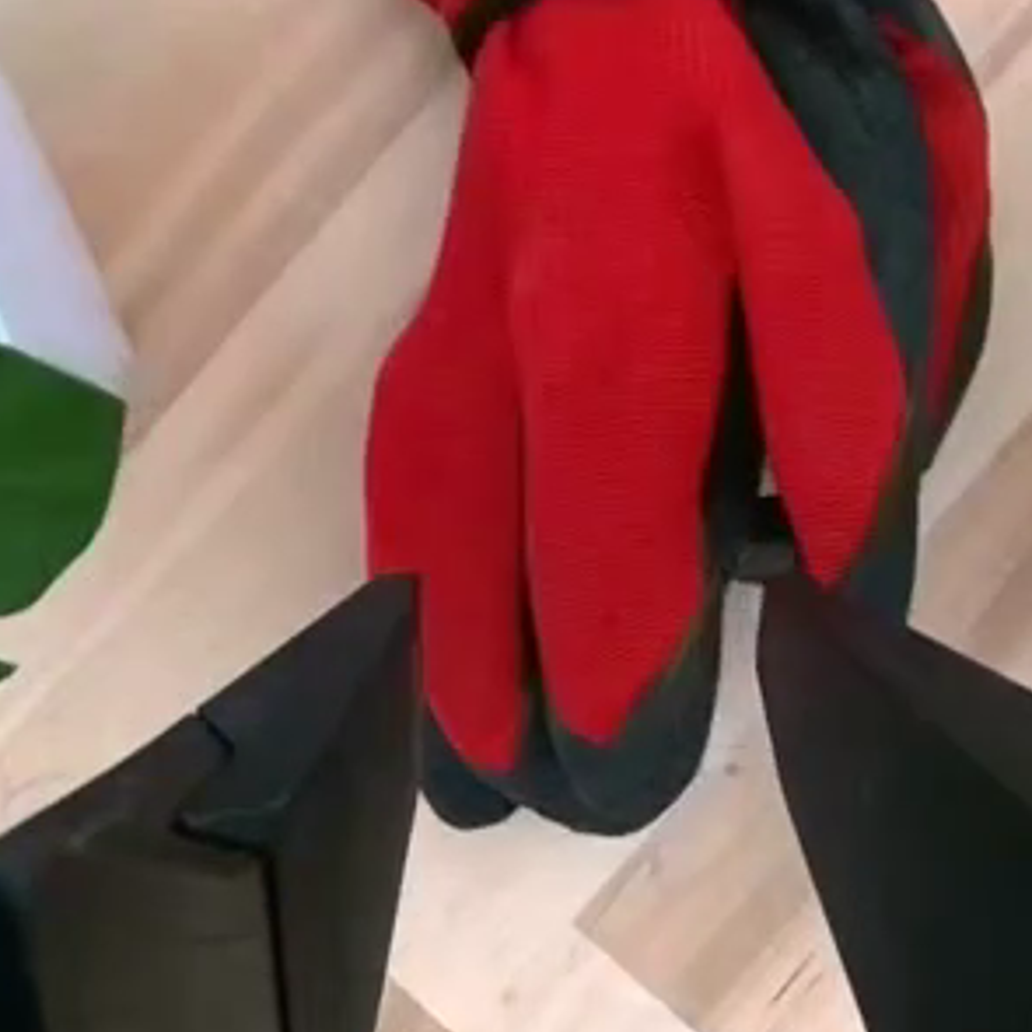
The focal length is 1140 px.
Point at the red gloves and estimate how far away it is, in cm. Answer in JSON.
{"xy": [669, 288], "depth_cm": 13.7}
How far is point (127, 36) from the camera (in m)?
0.195
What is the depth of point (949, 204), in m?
0.145
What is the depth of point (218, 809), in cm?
6.4
